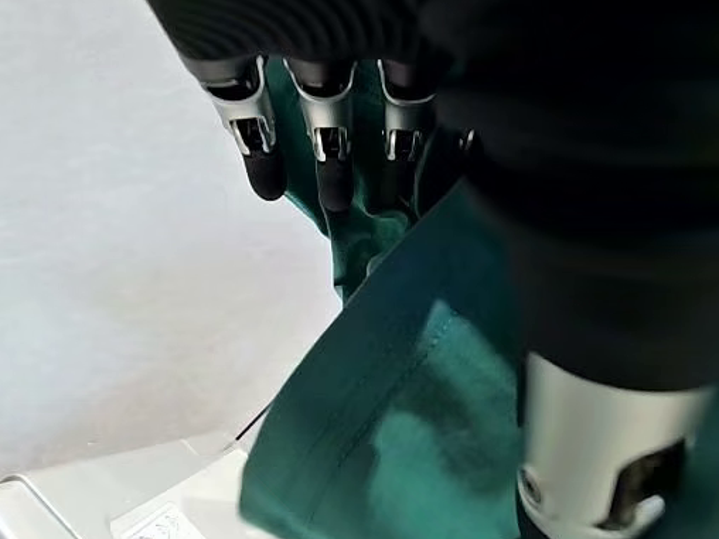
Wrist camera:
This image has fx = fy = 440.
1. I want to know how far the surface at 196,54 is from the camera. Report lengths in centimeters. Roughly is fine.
Around 9 cm.
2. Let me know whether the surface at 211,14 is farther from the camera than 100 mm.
no
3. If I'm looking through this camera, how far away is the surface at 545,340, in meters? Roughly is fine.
Roughly 0.07 m from the viewpoint.
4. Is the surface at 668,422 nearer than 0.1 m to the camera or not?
yes
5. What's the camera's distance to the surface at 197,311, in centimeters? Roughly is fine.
The camera is 70 cm from the surface at 197,311.
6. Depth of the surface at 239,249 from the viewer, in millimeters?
Its depth is about 743 mm.
